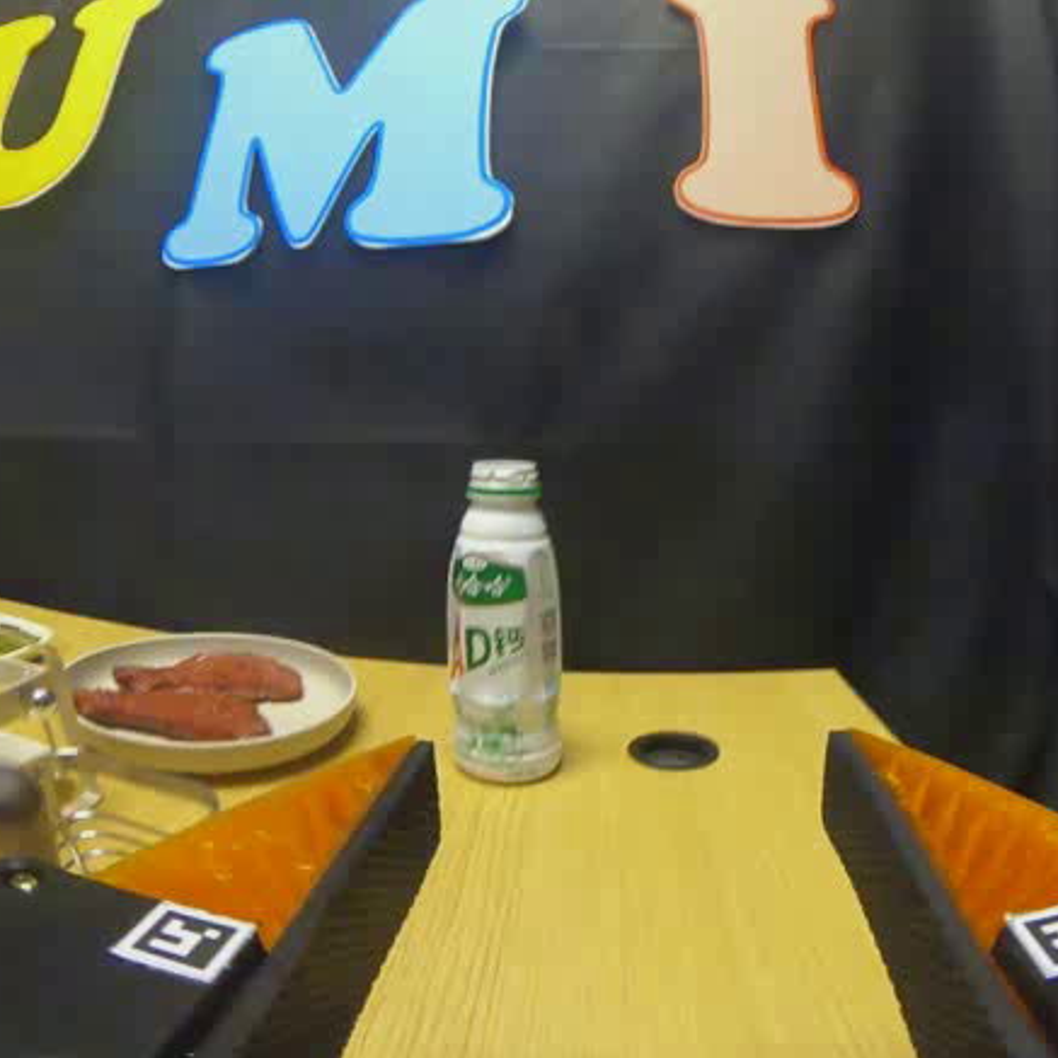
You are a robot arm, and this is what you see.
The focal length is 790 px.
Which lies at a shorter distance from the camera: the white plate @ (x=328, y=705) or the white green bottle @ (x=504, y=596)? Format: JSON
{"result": "white green bottle"}

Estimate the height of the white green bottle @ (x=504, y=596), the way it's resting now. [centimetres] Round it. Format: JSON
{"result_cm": 19}

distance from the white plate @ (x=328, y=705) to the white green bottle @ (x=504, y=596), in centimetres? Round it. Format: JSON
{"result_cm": 19}

